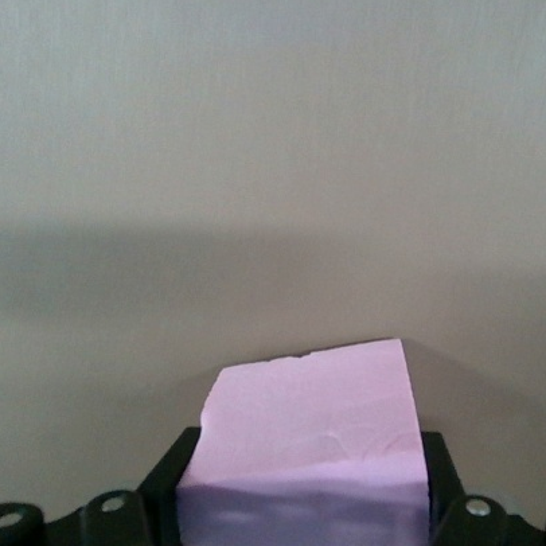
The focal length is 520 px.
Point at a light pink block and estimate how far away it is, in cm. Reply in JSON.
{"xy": [304, 487], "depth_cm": 11.5}
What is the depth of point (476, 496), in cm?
11.7
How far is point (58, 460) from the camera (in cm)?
18.9
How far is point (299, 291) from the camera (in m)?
0.171
